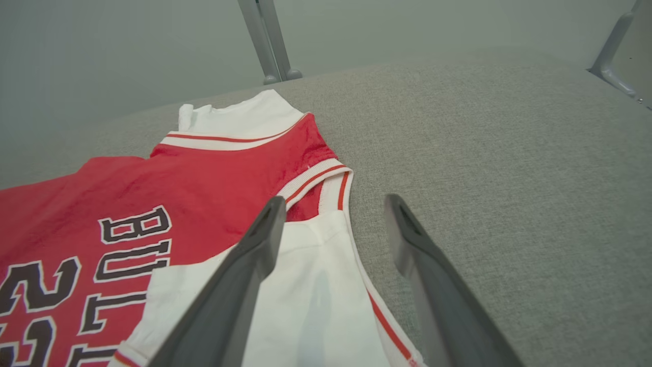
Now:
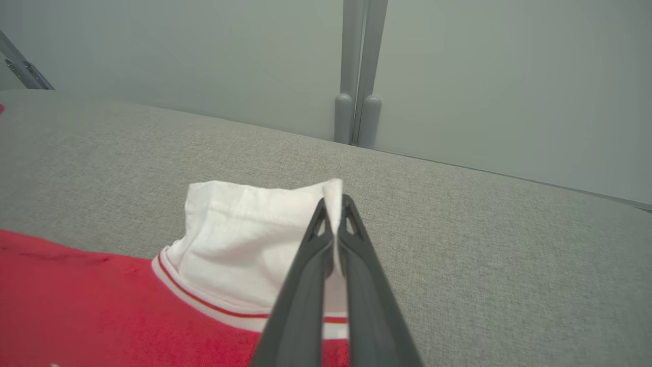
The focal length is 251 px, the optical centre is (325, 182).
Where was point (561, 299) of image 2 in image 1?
[423, 86]
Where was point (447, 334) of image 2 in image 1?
[354, 120]
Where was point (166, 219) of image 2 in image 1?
[150, 145]
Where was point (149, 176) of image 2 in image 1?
[127, 135]
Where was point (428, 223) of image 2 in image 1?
[331, 86]
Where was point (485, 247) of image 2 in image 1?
[370, 83]
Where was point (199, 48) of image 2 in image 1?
[133, 79]
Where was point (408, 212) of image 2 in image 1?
[317, 86]
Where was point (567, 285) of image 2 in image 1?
[426, 80]
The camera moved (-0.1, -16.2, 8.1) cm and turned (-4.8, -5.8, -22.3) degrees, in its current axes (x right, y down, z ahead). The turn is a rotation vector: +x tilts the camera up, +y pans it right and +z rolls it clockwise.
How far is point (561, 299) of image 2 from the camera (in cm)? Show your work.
In image 1: (423, 86)
Lens distortion: too large to triangulate
Estimated depth: about 17.9 cm
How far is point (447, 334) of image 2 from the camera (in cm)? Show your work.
In image 1: (354, 120)
Lens distortion: small
Corrected for the turn = (354, 120) rotated by (4.8, 5.8, 22.3) degrees = (407, 118)
Shift in y = 118 - 334 = -216 px
Pixels from centre = 118 - 182 = -64 px
Depth = (focal length * move down - pixels from centre * move ahead) / shift = (251 * (-16.2) - (-64) * 8.1) / (-216) = (-4066.2 - (-518.4)) / (-216) = -3547.8 / (-216) = 16.4 cm
